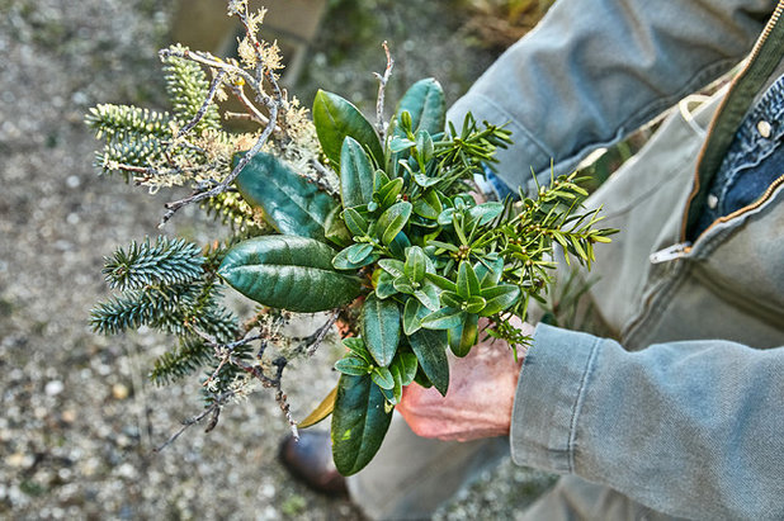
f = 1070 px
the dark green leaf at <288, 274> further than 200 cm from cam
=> no
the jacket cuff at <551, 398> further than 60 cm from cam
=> yes
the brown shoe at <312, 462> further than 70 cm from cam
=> yes
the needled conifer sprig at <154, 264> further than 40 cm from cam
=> yes
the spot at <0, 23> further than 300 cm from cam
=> no
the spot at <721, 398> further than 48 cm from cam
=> yes
